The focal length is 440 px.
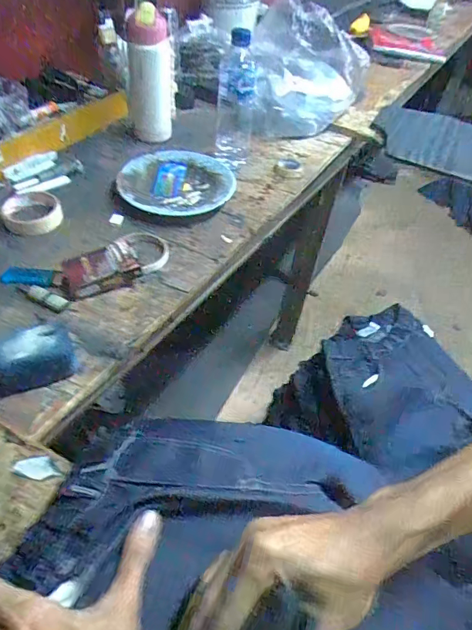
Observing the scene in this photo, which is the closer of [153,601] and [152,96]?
[153,601]

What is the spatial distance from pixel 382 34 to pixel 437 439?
137.1 cm

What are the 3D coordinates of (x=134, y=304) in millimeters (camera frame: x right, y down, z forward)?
(-134, -14, 578)

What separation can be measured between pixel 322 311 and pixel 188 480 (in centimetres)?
151.4

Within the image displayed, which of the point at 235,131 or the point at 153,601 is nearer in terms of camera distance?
the point at 153,601

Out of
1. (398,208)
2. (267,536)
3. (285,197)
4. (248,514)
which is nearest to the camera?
(267,536)

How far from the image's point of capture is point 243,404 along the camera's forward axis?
1.498 metres

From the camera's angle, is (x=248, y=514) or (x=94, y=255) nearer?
(x=248, y=514)

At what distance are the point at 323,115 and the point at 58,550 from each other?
918mm

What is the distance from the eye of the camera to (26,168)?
762 mm

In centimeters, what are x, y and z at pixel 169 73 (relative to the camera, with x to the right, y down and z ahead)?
(-12.4, -44.9, 81.9)

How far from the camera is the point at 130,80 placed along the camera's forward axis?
0.859 metres

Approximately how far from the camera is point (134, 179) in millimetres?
740

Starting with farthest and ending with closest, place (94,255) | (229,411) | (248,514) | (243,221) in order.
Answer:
(229,411)
(243,221)
(94,255)
(248,514)

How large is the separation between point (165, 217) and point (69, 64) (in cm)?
42.4

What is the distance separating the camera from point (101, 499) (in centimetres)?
35.8

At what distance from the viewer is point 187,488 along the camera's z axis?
37.1 cm

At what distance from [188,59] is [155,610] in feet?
3.600

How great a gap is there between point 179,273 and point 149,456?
299 millimetres

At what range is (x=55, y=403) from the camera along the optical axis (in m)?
0.469

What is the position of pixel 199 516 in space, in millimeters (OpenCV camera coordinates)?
(-30, 164, 358)

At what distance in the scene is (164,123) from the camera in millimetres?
924

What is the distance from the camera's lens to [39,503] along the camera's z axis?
14.64 inches
